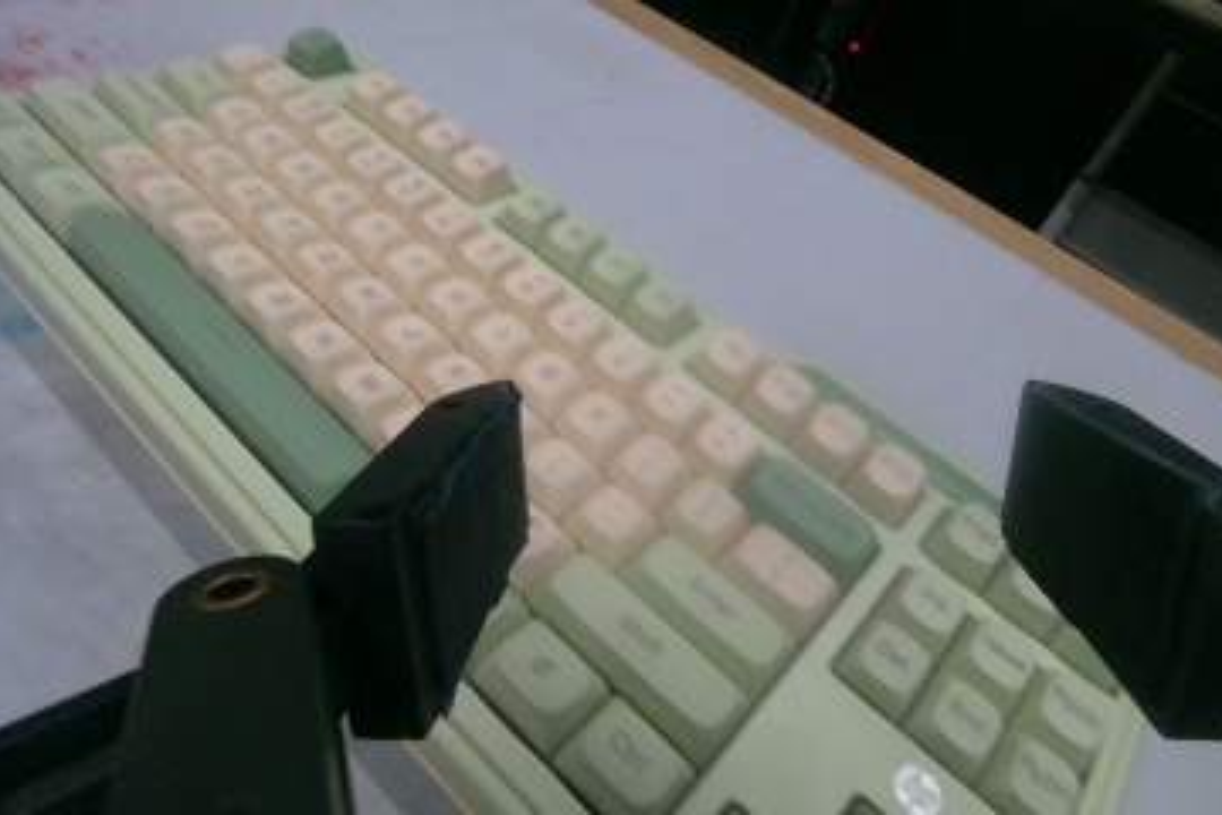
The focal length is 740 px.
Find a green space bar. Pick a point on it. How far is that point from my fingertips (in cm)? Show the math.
Where the fingertips would meet: pixel (766, 450), depth ≈ 11.2 cm
Green space bar: pixel (273, 412), depth ≈ 16.9 cm
Ahead = object depth - fingertip depth = 16.9 - 11.2 = 5.7 cm
Right of the fingertips ≈ -10.9 cm
Down from the fingertips ≈ -0.5 cm
Total distance = √(ahead² + right² + down²) = √(5.7² + (-10.9)² + (-0.5)²) = 12.3 cm
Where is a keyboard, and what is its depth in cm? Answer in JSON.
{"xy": [775, 643], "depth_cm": 16.1}
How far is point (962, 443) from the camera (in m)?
0.281
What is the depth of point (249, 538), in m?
0.160
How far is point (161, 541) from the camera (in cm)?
16.9
